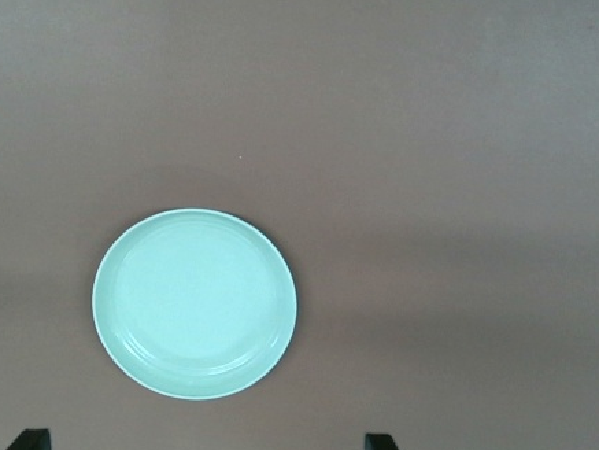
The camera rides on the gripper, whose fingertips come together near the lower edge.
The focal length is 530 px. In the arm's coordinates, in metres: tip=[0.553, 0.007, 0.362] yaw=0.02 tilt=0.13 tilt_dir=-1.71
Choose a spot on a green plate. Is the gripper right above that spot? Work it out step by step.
Green plate: at (195, 303)
Where the gripper would land: (239, 227)
Error right in the picture ≈ -0.046 m
Error up in the picture ≈ -0.082 m
Picture right, in the arm's axes = (cos(yaw), sin(yaw)) = (cos(0.02), sin(0.02)) = (1.000, 0.020)
Picture up, in the arm's axes = (-sin(yaw), cos(yaw)) = (-0.020, 1.000)
Move = error right · picture right + error up · picture up = -0.046 · (1.000, 0.020) + (-0.082) · (-0.020, 1.000) = (-0.044, -0.083) m
Target = tip + move = (0.553, 0.007) + (-0.044, -0.083) = (0.509, -0.076) m
Length of the move = √((-0.044)² + (-0.083)²) = 0.094 m
Lined up (within 0.02 m)? 0.094 ≥ 0.02, so no
